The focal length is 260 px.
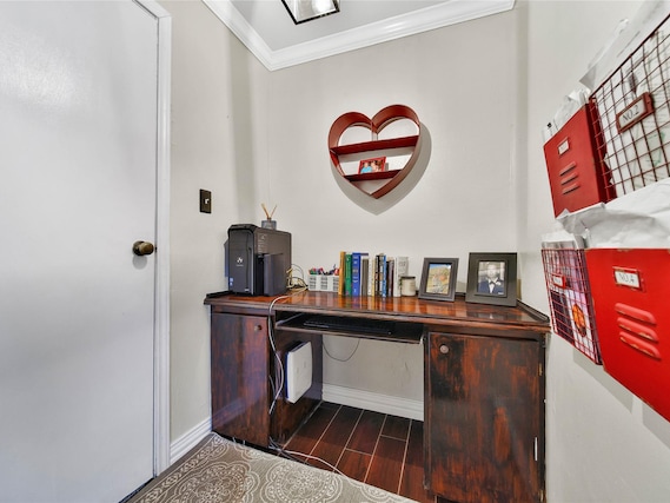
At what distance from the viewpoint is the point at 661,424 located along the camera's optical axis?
1.45 feet

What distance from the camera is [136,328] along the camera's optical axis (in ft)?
4.13

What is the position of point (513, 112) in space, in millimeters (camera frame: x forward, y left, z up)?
(1482, -1065, 820)

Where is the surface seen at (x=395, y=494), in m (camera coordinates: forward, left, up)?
(1.16, -0.28, -1.09)

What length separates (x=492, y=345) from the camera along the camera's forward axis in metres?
1.01

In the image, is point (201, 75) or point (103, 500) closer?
point (103, 500)

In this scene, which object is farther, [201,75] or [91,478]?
[201,75]

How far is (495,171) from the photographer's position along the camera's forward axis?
59.7 inches

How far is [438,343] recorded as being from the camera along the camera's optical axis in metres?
1.08

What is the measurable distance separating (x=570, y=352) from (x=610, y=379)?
21 cm

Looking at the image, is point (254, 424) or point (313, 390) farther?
point (313, 390)

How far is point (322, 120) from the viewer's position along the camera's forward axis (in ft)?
6.46

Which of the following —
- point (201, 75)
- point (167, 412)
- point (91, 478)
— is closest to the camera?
point (91, 478)

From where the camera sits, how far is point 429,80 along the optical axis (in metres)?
1.67

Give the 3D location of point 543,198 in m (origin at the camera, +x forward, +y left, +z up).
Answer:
(0.98, -0.83, 0.21)

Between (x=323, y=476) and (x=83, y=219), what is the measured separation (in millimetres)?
1535

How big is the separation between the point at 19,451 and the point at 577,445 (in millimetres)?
1801

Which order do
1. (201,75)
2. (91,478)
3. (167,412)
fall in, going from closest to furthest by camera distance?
(91,478) < (167,412) < (201,75)

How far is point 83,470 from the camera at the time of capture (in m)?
1.08

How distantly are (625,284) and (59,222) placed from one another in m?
1.64

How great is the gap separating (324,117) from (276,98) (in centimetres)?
48

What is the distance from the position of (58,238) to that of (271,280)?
0.89 metres

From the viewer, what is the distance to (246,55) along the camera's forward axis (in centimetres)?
192
